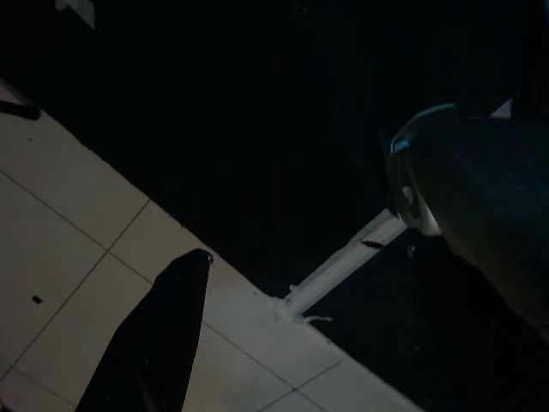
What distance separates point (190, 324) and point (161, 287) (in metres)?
0.012

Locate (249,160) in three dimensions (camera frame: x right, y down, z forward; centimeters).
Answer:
(-4.8, -7.2, 56.3)

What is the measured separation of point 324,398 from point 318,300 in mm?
483

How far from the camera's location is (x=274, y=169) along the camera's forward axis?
56.8 centimetres

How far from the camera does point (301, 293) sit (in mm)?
686

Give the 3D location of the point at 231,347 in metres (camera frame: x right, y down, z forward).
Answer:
(-0.125, 0.373, 0.917)

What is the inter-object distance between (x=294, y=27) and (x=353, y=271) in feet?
1.385

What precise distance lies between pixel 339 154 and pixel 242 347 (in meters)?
0.613

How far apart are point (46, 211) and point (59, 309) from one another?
0.274 m

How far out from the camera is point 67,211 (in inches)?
32.01

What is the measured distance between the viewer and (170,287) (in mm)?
85

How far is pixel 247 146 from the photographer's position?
553mm

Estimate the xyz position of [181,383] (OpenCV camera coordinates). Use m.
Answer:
(-0.023, 0.041, 0.081)

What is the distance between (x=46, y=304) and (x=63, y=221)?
0.250 meters

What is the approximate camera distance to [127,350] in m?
0.068

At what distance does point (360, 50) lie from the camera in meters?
0.493

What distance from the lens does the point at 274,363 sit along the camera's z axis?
946 millimetres

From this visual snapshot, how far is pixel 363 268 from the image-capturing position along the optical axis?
65.6 cm
